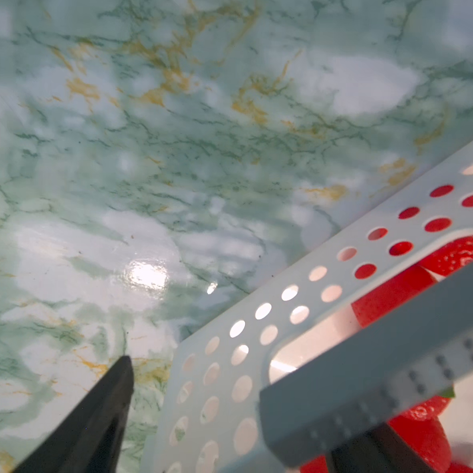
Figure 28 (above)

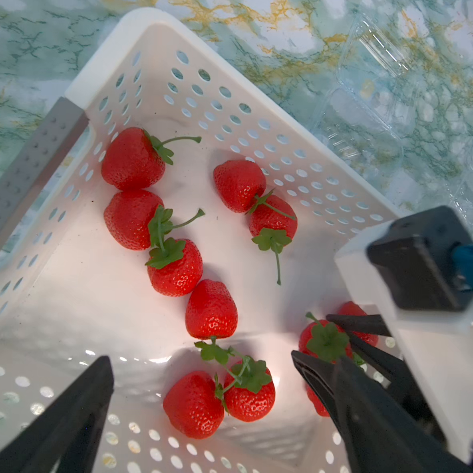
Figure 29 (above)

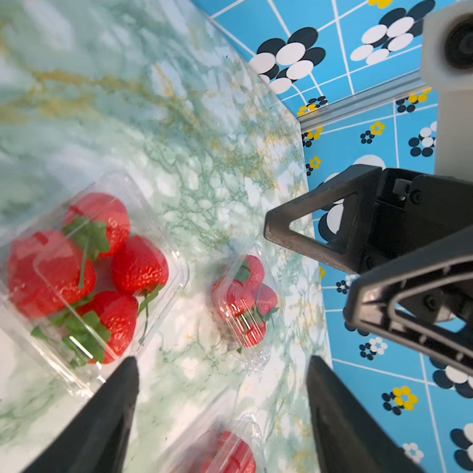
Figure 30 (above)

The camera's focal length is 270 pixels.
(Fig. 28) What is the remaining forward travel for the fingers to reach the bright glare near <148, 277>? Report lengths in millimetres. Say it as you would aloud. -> Fifty-two millimetres.
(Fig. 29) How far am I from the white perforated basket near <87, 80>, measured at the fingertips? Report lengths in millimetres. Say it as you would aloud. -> One hundred thirty-one millimetres.
